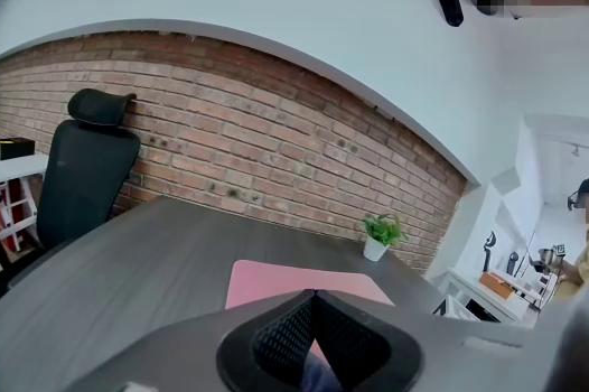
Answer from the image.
width across the plant: 143 millimetres.
the white pot depth estimate: 719 millimetres.
the plant z distance from camera: 727 millimetres.
the plant @ (382, 227) → the white pot @ (374, 250) length: 107 millimetres.
